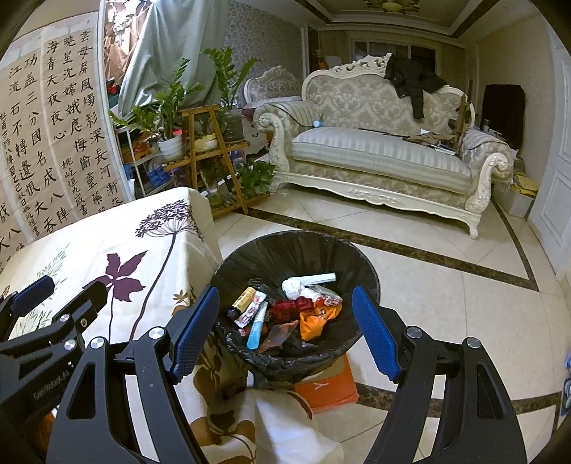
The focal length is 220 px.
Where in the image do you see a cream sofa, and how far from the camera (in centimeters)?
(376, 157), 123.8 centimeters

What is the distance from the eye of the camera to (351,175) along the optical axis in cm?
141.2

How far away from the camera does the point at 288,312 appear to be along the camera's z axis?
33.4 centimetres

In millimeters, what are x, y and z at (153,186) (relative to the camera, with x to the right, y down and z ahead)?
(-909, -311, 1329)

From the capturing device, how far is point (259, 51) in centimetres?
259.7

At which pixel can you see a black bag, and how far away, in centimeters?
[296,251], 45.3 centimeters

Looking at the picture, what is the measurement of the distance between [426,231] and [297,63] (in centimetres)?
411.2

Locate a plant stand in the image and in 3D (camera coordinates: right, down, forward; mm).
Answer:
(210, 150), at (-443, -481, 1202)

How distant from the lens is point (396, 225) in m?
1.335

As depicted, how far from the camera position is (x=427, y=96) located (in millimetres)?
1330

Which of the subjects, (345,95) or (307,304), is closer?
(307,304)

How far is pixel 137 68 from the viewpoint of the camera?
0.847m

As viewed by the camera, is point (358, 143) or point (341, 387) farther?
point (358, 143)

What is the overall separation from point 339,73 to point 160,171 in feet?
5.824

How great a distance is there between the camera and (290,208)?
1.568 metres

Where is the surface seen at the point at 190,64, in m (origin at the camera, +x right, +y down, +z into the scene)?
(-0.642, -1.125, 1.085)

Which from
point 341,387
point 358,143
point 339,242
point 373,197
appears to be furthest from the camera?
point 373,197

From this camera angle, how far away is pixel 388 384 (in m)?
0.584

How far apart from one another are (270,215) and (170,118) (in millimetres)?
910

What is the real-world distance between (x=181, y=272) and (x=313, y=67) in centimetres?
518.7

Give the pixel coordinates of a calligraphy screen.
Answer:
(50,142)

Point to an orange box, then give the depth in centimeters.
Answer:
[325, 388], 47.4 centimeters
